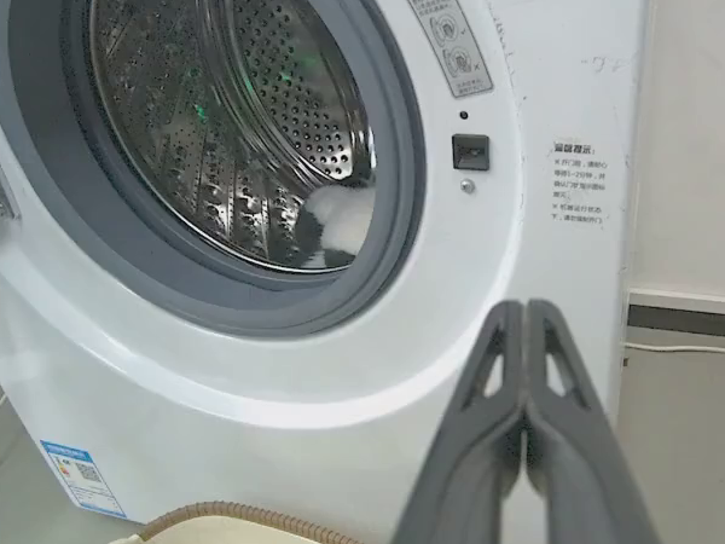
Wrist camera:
[request] By how much does the camera's distance to the surface at [685, 427] exceed its distance to the surface at [16, 311], in centimetres?
[reply] 11.4 centimeters
[request] What depth would a depth sensor at the camera report for the surface at [193, 493], in centimetres?
[reply] 64.9 centimeters
[request] Of the surface at [680, 167] and the surface at [36, 317], which has the smaller depth?
[reply] the surface at [36, 317]
[request] Determine the distance from the surface at [680, 167] to the surface at [16, 311]. In centimetres, please.
[reply] 78.9 centimeters
[request] camera to the surface at [496, 167] distance pls
In centimetres, please.
[reply] 34.7 centimeters
[request] The surface at [562, 213] is how far from the camera, in centimetres?
[reply] 32.2 centimeters
